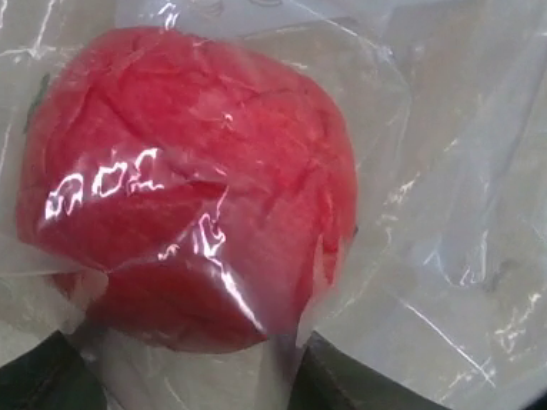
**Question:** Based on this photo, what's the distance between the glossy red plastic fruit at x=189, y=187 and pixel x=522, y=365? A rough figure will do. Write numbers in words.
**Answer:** fifteen centimetres

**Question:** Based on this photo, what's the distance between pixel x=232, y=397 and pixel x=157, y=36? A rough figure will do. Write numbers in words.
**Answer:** eleven centimetres

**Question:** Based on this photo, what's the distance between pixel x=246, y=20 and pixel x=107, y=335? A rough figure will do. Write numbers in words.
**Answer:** eight centimetres

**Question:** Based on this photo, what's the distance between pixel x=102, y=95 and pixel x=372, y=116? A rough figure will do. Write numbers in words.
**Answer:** nine centimetres

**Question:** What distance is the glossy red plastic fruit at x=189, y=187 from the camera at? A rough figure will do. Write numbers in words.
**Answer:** ten centimetres

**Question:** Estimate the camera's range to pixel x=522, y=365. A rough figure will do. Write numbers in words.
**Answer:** twenty centimetres

